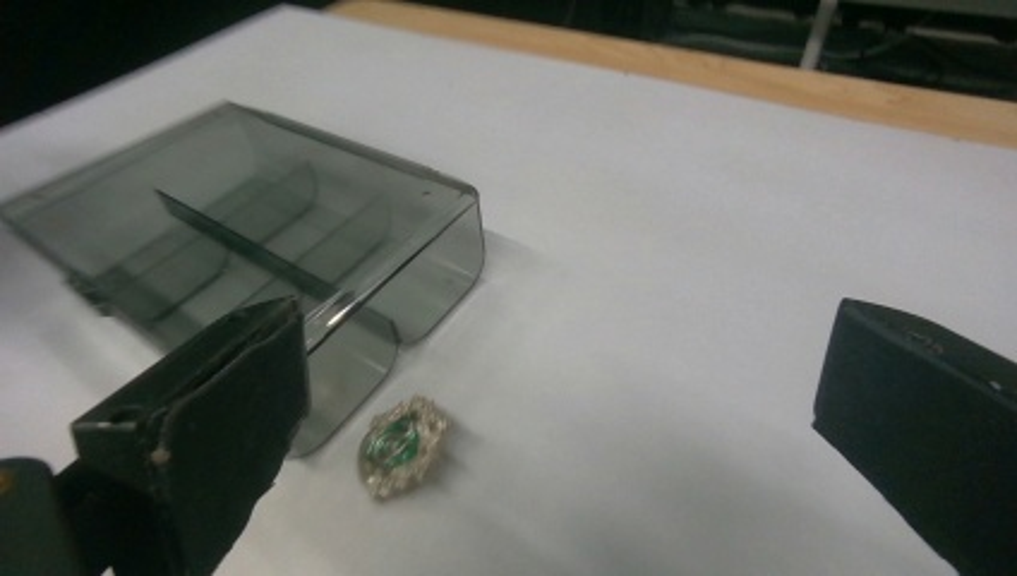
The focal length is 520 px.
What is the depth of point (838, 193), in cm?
27.0
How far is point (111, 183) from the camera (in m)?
0.261
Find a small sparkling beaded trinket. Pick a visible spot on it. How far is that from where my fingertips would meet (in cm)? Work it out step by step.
Where the fingertips would meet: at (548, 318), depth ≈ 11.2 cm
Small sparkling beaded trinket: at (401, 445), depth ≈ 18.4 cm
Ahead = object depth − fingertip depth = 18.4 − 11.2 = 7.2 cm
Right of the fingertips ≈ -4.6 cm
Down from the fingertips ≈ 4.9 cm
Straight-line distance = √(ahead² + right² + down²) = √(7.2² + (-4.6)² + 4.9²) = 9.8 cm
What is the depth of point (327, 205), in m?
0.297
